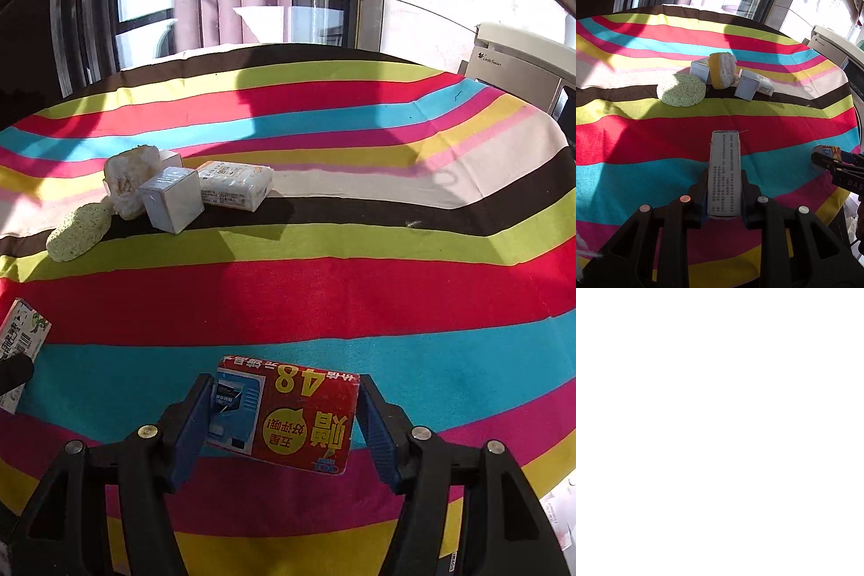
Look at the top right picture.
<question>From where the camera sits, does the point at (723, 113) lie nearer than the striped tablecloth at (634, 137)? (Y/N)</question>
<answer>N</answer>
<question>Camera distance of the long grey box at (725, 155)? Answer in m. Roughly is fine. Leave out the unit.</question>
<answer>0.11</answer>
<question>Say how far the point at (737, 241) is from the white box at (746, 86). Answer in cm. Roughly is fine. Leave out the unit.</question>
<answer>22</answer>
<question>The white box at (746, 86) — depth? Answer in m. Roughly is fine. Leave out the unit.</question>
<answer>0.21</answer>
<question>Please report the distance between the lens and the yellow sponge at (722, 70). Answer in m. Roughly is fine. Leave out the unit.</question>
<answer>0.20</answer>
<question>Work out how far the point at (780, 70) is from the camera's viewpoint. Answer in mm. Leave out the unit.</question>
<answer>375</answer>
